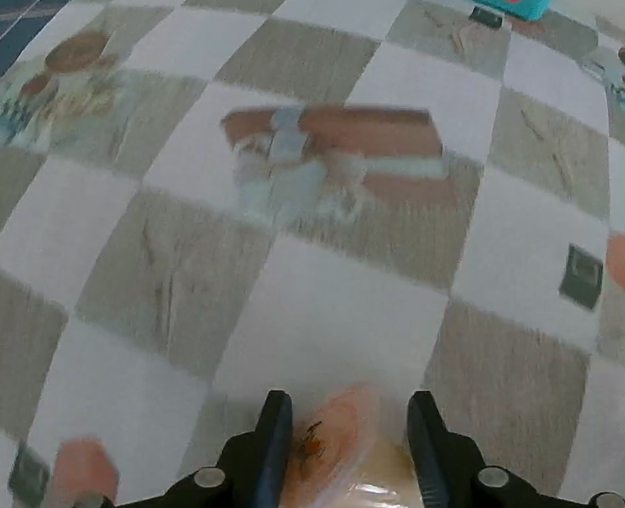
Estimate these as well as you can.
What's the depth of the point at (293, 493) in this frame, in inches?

3.9

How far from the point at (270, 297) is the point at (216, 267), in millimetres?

23

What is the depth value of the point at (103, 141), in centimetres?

17.1

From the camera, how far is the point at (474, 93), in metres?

0.177

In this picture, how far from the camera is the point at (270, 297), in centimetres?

14.0

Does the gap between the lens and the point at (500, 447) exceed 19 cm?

No.

